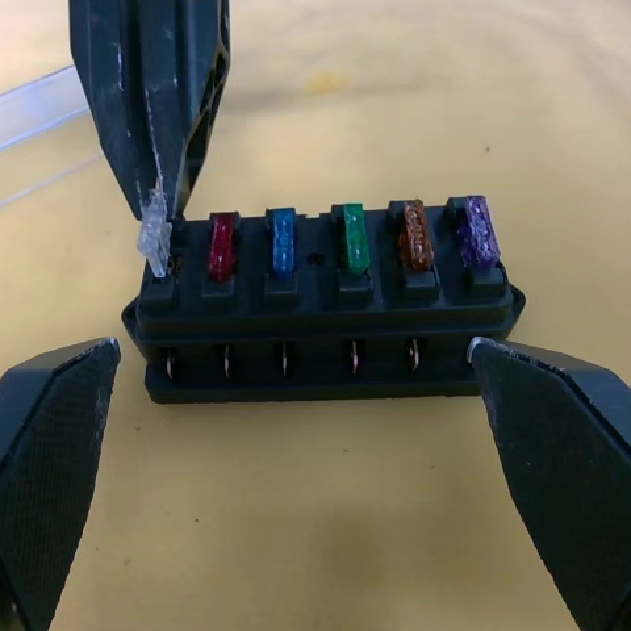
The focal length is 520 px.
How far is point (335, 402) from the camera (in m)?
0.145
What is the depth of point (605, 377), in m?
0.072
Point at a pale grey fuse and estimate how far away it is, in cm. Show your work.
Position in the image: (153, 243)
Endpoints: (151, 267), (159, 189)
Size in the image = sqrt((159 - 151)^2 + (267 - 189)^2) = 78 px
Actual size: about 1.9 cm
Distance from the camera = focal length * actual size / size in the image = 520 * 1.9 / 78 = 12.7 cm
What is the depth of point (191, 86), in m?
0.111
